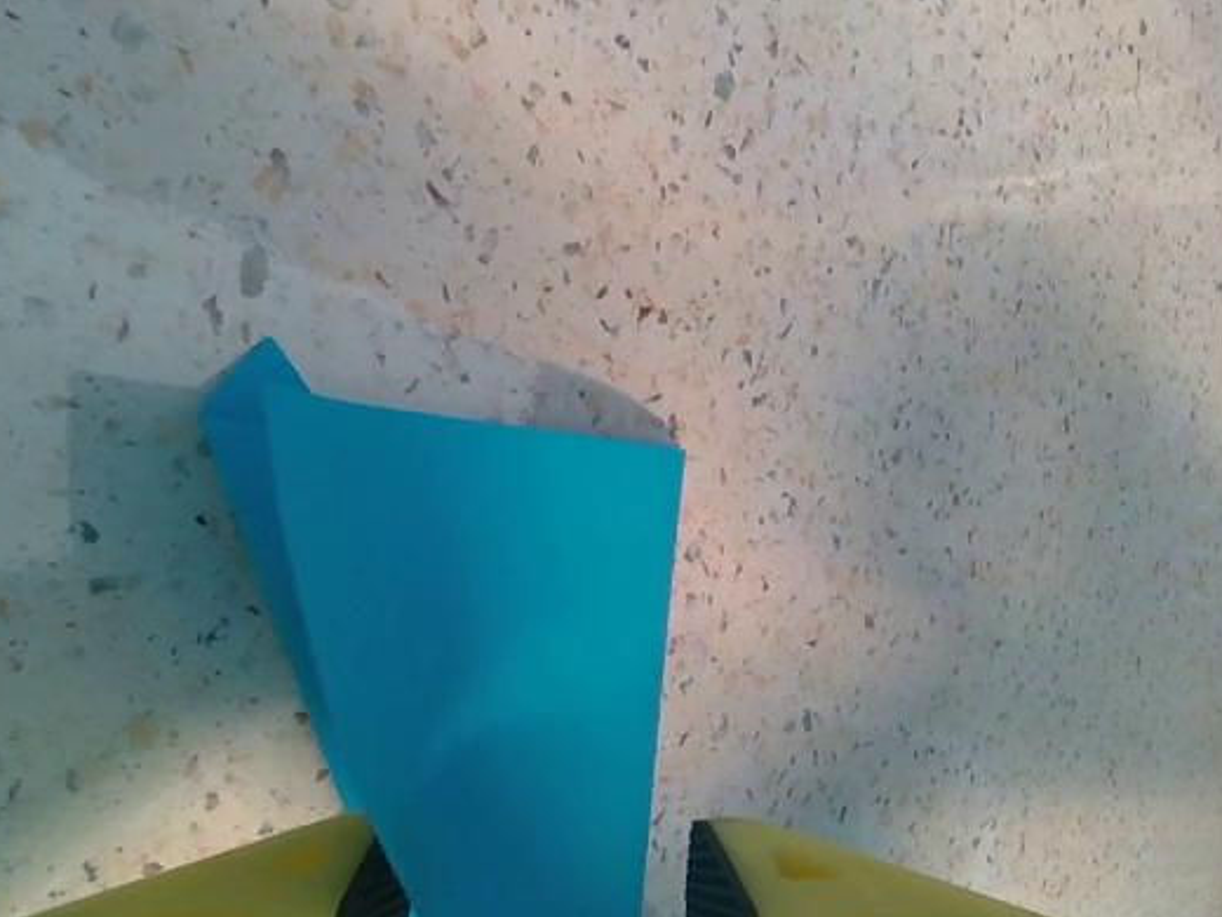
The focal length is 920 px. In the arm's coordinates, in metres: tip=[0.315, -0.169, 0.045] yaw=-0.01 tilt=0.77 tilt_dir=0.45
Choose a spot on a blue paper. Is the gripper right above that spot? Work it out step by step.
Blue paper: at (466, 572)
Where the gripper would land: (398, 768)
Gap right in the image ≈ 0.011 m
Gap up in the image ≈ 0.023 m
Image right, in the arm's axes = (cos(yaw), sin(yaw)) = (cos(-0.01), sin(-0.01)) = (1.000, -0.010)
Image up, in the arm's axes = (-sin(yaw), cos(yaw)) = (0.010, 1.000)
Move = gap right × image right + gap up × image up = 0.011 × (1.000, -0.010) + 0.023 × (0.010, 1.000) = (0.011, 0.023) m
Target = tip + move = (0.315, -0.169) + (0.011, 0.023) = (0.326, -0.146) m
Distance to move = √(0.011² + 0.023²) = 0.025 m
Lined up (within 0.02 m)? 0.025 ≥ 0.02, so no
